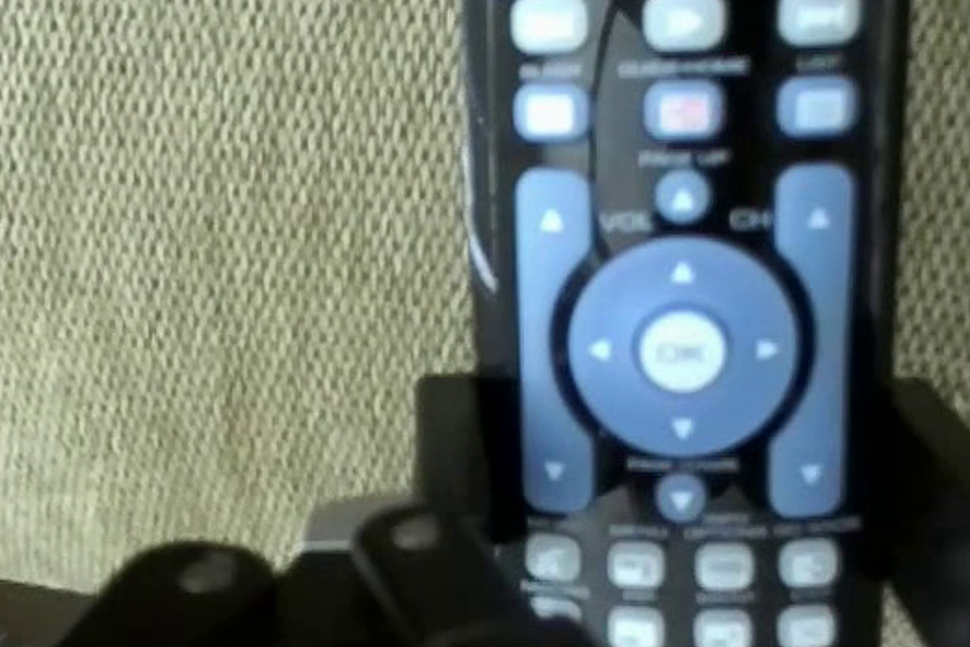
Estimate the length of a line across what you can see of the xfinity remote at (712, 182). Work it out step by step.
Actual size ≈ 4.8 cm
Endpoints: (471, 182), (896, 182)
Size in pixels = 896 - 471 = 425 px
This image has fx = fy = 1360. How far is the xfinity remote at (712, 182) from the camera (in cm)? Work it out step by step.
Distance = focal length * actual size / size in pixels = 1360 * 4.8 / 425 = 15.4 cm
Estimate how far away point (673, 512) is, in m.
0.161
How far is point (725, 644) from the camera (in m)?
0.164
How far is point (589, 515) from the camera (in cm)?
16.3
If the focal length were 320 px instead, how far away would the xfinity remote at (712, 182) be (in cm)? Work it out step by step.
Distance = focal length * actual size / size in pixels = 320 * 4.8 / 425 = 3.6 cm
